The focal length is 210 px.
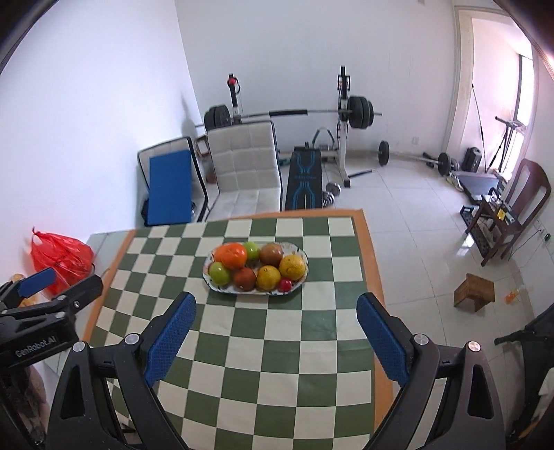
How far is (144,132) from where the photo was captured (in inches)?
45.49

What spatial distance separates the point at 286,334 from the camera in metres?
0.436

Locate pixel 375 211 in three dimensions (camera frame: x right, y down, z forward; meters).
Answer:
(0.856, -0.201, 1.668)

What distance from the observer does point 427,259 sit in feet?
4.200

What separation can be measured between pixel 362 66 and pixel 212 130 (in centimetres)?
168.7

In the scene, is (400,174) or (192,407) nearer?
(192,407)

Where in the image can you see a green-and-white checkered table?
[277,332]

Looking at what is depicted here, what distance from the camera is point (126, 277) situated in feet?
1.914

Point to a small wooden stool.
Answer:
(474, 291)

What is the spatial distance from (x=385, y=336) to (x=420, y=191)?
230.1cm

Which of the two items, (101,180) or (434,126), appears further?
(434,126)

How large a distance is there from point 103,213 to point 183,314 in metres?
1.179

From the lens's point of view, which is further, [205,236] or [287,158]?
[287,158]

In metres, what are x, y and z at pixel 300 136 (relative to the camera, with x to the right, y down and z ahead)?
(0.277, -1.064, 2.127)

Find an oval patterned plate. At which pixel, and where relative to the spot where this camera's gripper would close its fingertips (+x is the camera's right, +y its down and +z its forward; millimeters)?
(302, 251), offset (69, 6, 417)

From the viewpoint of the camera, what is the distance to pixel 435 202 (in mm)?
1668

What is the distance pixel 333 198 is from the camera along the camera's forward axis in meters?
1.677

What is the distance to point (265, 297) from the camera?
0.504 metres

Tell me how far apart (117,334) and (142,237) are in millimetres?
384

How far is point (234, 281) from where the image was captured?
1.611 feet
